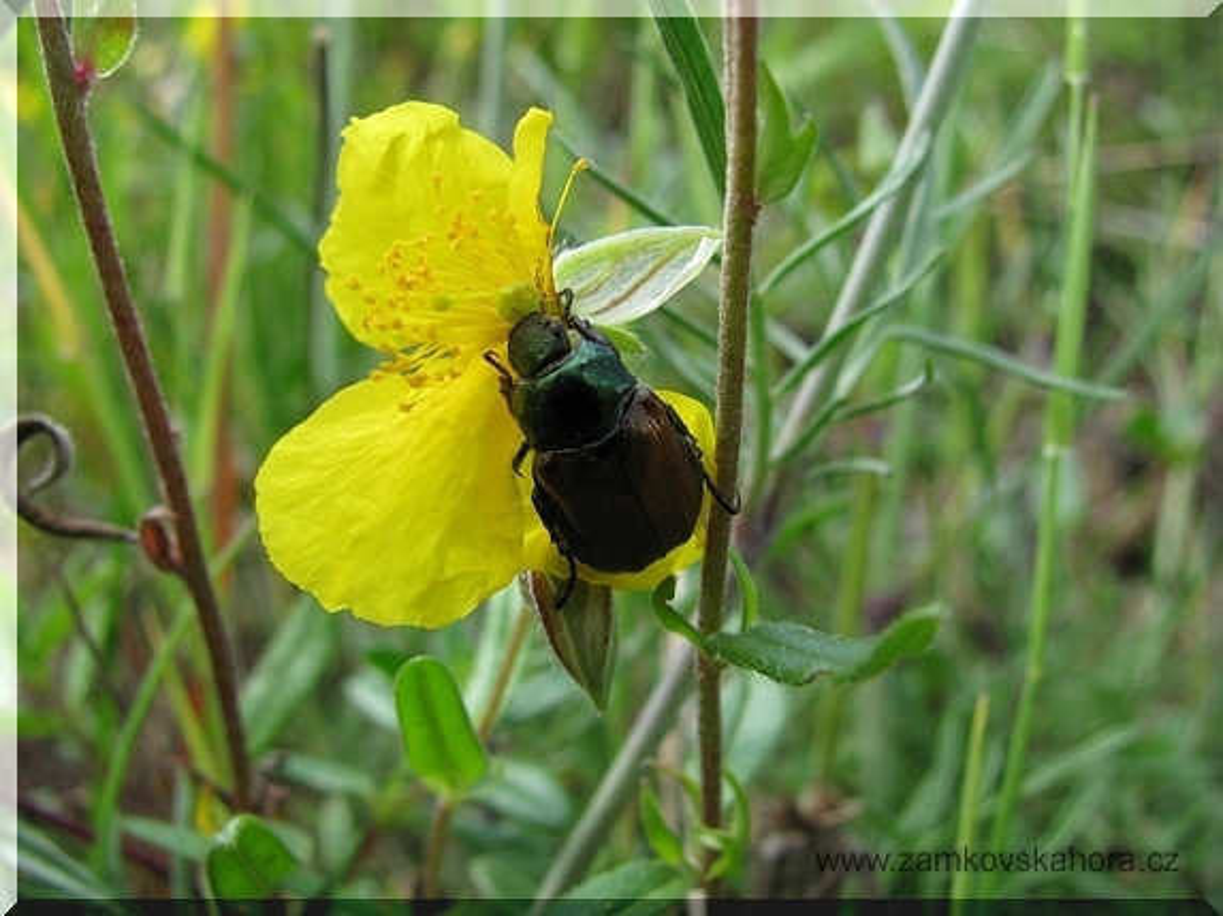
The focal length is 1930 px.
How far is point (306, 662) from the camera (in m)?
0.100
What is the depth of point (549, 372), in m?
0.069
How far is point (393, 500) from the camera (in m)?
0.071
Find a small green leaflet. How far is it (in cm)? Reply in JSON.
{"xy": [634, 270], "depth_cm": 7.0}
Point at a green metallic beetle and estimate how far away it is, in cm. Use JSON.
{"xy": [600, 449], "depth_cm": 6.9}
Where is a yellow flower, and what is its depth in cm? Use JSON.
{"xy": [432, 389], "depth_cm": 7.2}
